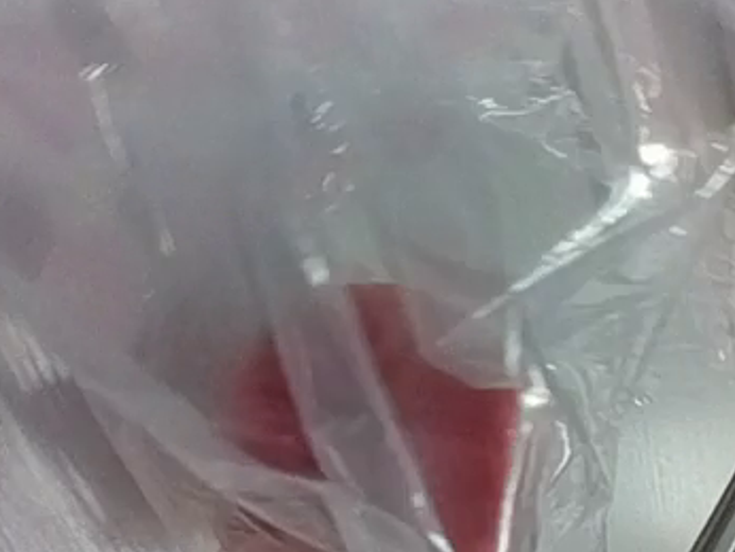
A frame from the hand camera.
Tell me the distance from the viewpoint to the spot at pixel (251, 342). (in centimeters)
18.2
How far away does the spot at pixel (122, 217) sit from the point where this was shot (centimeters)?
15.7
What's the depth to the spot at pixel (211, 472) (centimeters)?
17.1
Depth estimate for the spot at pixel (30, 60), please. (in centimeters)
14.0
